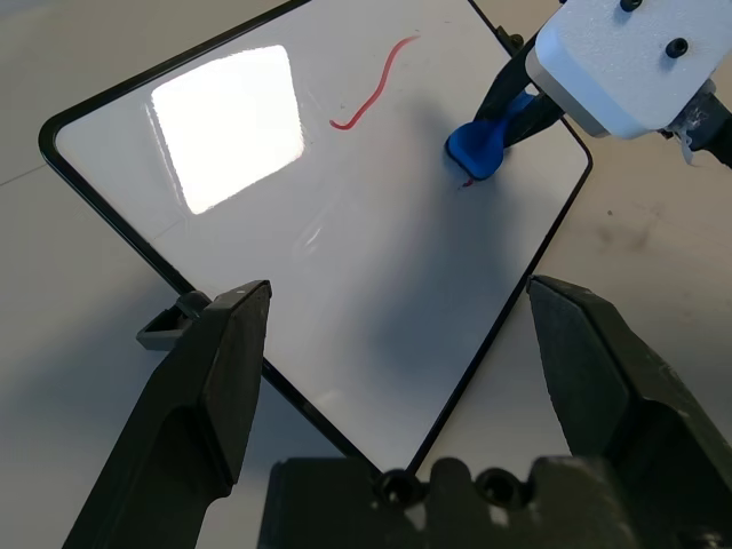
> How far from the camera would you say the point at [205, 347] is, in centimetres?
6.0
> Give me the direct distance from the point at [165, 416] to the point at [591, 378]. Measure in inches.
2.2
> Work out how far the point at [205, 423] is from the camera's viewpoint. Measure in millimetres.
55
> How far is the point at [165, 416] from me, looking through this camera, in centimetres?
5.1
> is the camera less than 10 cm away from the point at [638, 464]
yes
